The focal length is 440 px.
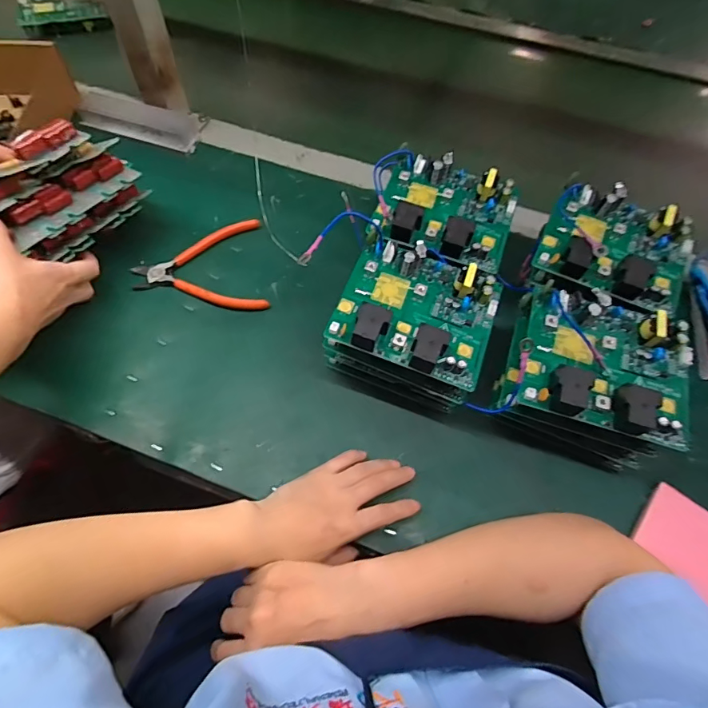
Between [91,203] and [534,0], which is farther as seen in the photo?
[534,0]

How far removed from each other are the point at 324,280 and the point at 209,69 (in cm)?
58.2

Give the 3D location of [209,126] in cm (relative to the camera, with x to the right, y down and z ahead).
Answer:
(-19.6, -30.9, 60.3)

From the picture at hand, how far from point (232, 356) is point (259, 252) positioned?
13.7cm

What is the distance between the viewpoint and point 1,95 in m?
0.603

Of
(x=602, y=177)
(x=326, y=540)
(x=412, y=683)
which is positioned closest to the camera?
(x=412, y=683)

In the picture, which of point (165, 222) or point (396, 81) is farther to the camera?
point (396, 81)

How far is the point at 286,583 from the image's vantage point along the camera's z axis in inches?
12.14

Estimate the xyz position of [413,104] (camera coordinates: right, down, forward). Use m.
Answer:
(0.102, -0.428, 0.760)

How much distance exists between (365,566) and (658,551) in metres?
0.262

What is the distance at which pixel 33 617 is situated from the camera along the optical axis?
8.86 inches

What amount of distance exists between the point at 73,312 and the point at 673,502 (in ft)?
1.930

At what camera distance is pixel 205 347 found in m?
0.443

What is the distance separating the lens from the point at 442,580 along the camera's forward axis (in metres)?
0.306

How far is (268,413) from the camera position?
0.414 metres

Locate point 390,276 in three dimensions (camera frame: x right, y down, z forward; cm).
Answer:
(3.3, -7.0, 39.8)

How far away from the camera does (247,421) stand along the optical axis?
41.0 cm

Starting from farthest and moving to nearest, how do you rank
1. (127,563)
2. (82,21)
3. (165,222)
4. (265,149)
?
(82,21), (265,149), (165,222), (127,563)

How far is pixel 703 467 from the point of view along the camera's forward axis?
40.6 centimetres

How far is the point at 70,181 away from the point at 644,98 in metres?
0.993

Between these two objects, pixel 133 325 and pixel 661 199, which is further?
pixel 661 199

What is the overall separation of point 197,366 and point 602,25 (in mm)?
899

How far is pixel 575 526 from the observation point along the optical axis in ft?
1.072
